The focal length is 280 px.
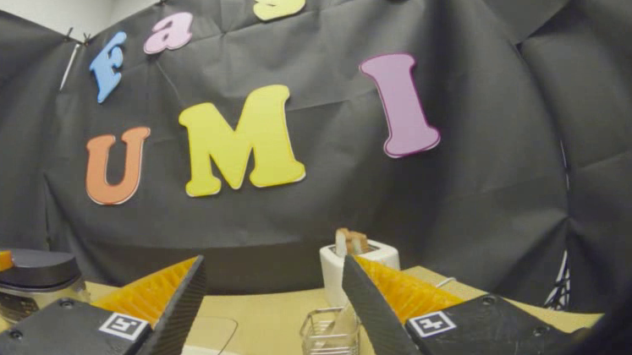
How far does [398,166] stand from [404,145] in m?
0.06

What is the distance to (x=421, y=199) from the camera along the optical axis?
0.70m

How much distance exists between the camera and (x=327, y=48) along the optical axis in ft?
2.61

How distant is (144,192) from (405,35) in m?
1.02

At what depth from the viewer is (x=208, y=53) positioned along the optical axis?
82.8 centimetres

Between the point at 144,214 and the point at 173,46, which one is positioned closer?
the point at 144,214

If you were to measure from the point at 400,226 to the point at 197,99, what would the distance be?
2.493 ft

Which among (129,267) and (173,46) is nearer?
(129,267)

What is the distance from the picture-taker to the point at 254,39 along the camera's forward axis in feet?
2.72

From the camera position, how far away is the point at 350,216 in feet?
2.32

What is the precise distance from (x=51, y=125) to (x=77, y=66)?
1.224 ft

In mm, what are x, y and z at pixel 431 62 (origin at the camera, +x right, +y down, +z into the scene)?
(377, -386, 720)

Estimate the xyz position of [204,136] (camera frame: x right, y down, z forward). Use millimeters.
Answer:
(-334, -135, 757)

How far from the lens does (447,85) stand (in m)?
0.71

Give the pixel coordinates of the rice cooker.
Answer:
[32,275]

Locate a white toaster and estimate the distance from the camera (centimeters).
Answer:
(334, 275), 52.9 centimeters

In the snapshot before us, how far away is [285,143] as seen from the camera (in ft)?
2.41

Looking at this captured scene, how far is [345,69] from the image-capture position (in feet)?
2.52

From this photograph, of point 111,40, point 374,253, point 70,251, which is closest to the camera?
point 374,253

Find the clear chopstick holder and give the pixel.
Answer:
(330, 341)
